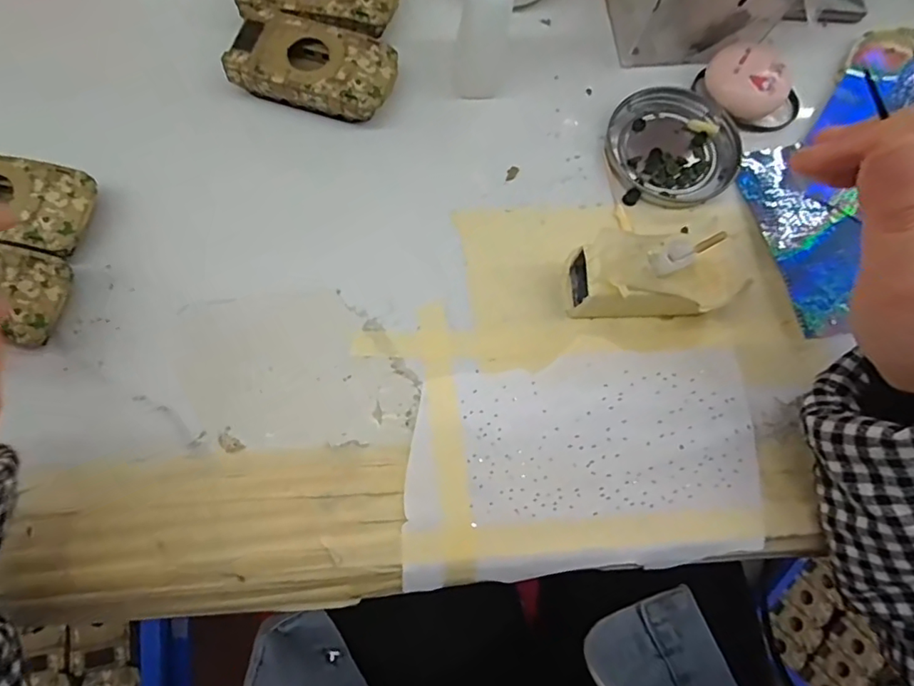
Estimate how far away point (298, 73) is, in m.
0.314
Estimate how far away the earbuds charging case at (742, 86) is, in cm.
32.9
